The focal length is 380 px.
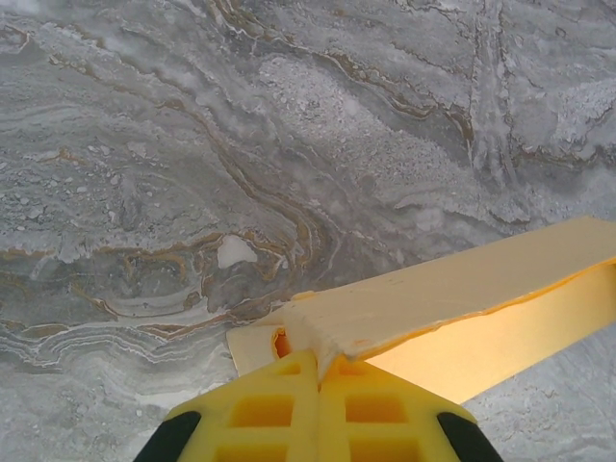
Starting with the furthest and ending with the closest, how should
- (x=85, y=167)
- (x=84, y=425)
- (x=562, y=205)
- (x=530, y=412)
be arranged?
(x=562, y=205)
(x=530, y=412)
(x=85, y=167)
(x=84, y=425)

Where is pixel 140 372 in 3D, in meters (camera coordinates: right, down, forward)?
(-0.083, 0.068, 0.180)

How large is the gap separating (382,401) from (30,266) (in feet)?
0.588

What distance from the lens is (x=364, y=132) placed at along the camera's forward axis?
255 mm

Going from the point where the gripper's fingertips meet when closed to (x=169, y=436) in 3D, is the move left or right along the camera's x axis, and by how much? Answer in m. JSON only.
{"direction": "left", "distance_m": 0.023}

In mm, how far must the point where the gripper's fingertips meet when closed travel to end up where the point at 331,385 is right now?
22

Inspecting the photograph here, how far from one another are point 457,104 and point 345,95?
9.7 cm

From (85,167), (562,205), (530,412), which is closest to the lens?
(85,167)

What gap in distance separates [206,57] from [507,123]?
0.238m

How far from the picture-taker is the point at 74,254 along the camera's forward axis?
18.2 cm

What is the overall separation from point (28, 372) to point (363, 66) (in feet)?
0.862

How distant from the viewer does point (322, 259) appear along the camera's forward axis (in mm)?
225

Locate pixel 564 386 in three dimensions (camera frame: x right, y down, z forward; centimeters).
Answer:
(18.0, 11.1, 26.7)

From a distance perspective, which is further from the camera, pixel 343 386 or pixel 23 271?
pixel 23 271

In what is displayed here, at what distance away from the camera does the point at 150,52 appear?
21.6 cm

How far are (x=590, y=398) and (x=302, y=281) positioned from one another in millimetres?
235

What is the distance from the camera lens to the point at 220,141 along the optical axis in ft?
0.720

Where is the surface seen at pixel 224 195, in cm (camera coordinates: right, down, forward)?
(-5.0, -2.0, 21.3)

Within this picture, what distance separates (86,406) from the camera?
17.0cm

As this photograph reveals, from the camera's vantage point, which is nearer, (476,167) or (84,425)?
(84,425)

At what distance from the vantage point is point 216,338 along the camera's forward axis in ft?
0.642

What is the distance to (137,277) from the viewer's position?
18.9 centimetres

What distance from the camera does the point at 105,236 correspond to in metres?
0.188

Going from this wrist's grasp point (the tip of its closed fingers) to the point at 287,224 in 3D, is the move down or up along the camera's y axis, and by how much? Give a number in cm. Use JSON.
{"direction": "up", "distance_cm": 3.9}

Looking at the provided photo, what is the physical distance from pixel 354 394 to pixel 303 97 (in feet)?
0.691

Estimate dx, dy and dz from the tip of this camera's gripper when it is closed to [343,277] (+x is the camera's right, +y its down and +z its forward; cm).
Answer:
(1.7, -0.7, 13.4)

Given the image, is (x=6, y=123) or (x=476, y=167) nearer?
(x=6, y=123)
